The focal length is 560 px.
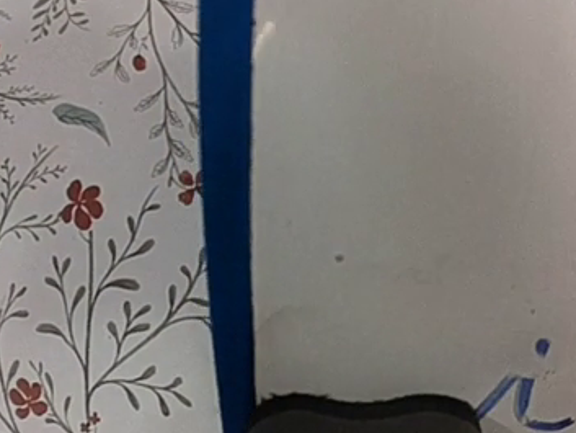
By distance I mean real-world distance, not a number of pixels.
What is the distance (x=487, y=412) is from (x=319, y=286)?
37mm

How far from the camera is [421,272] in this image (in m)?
0.07

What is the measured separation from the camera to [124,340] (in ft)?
0.64

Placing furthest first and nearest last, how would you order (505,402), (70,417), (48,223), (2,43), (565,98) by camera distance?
(2,43) > (48,223) > (70,417) > (505,402) > (565,98)

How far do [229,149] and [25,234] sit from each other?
174 millimetres

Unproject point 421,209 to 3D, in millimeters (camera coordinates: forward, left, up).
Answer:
(64, -16, 1)

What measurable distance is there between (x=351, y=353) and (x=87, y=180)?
0.540 ft

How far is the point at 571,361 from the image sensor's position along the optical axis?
74 millimetres

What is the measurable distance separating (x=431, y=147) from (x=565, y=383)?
0.153ft

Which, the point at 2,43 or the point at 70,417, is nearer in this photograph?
the point at 70,417

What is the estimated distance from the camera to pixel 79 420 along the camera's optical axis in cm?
18.6

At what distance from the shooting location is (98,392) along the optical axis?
0.620ft

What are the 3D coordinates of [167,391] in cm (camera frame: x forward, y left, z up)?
(18.9, 4.4, -6.1)

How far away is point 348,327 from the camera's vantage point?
0.242 ft

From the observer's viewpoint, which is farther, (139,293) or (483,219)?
(139,293)

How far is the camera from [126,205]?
20.8cm

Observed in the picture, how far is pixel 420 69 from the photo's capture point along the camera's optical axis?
55 mm

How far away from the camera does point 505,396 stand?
79mm

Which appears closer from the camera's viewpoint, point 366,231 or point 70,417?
point 366,231

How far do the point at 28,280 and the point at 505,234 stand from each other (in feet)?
0.62

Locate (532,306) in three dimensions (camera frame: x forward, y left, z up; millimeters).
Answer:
(69, -33, -12)

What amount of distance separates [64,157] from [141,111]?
0.04 m

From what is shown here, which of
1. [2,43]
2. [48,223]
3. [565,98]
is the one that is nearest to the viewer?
[565,98]
